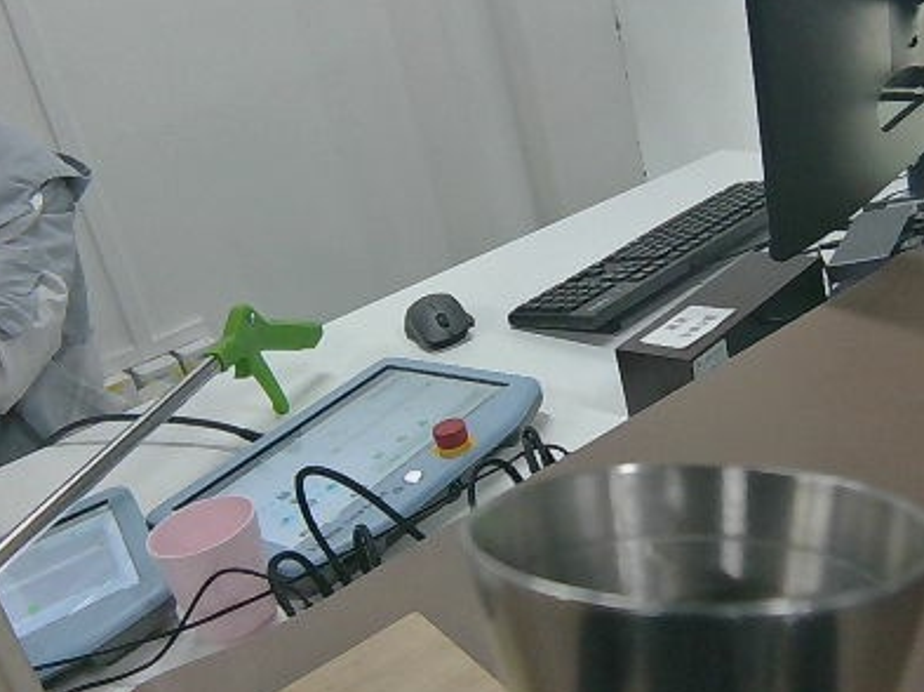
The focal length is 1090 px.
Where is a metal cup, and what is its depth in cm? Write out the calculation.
Location: (704, 627)
Edges: (499, 670), (901, 670)
Span in the image = 901 - 499 = 402 px
Real span ~ 3.8 cm
Distance from the camera = focal length * real span / span in the image = 1090 * 3.8 / 402 = 10.3 cm
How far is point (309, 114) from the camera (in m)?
2.581
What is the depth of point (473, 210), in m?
2.774
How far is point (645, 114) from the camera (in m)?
2.322
